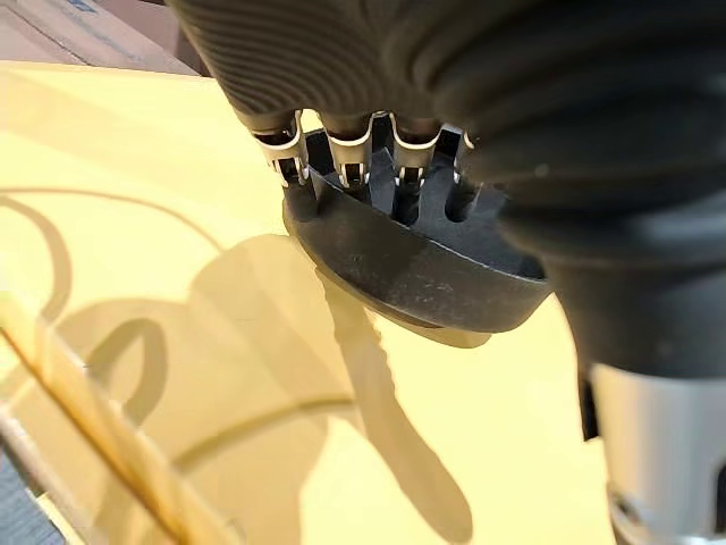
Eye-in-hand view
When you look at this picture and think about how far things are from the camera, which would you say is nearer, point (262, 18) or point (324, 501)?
Point (262, 18) is closer to the camera.
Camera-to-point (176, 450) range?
Estimated at 0.086 m.
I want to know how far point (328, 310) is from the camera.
Estimated at 0.148 m.
